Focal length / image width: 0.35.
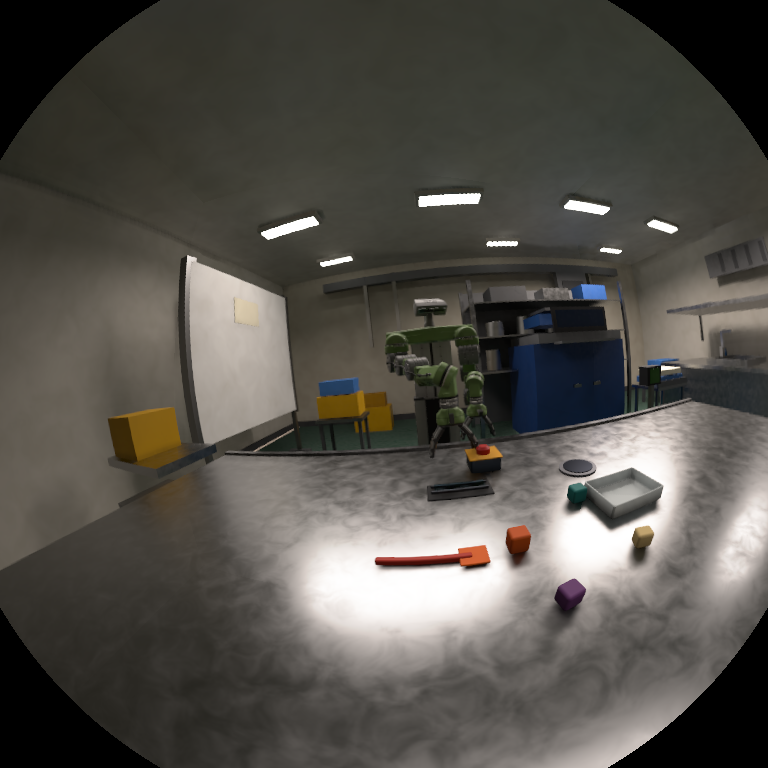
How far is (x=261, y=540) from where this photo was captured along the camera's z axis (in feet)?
1.645

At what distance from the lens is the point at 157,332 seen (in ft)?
7.952

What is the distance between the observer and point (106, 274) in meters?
1.565

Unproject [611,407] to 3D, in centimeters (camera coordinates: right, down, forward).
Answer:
(316.2, 32.7, 277.0)

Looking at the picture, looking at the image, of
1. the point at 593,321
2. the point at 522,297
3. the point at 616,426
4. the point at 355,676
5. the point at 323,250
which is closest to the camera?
the point at 355,676

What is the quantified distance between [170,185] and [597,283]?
8.242m

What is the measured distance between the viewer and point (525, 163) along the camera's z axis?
2011mm

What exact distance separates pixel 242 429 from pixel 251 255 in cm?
308.4

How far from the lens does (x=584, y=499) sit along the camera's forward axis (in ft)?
1.530

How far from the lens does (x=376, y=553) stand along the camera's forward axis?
1.499 ft

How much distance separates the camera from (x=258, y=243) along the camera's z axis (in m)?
3.519

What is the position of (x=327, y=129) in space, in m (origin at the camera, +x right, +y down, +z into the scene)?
(-0.499, -2.246, 1.565)

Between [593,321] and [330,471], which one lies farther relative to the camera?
[593,321]

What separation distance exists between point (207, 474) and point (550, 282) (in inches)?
266.92

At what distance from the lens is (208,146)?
4.353ft

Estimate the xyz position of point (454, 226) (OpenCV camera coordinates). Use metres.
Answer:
(1.162, -2.597, 3.787)

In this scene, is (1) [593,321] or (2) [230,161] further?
(1) [593,321]

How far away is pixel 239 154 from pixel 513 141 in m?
2.686

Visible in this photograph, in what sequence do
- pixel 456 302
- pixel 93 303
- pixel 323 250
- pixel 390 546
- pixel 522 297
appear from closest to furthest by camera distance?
pixel 390 546, pixel 93 303, pixel 522 297, pixel 323 250, pixel 456 302

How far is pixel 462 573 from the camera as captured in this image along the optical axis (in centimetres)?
36.6

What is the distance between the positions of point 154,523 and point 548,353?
3.663 meters

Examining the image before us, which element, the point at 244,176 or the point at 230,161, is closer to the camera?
the point at 230,161

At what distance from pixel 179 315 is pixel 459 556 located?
2.615 meters
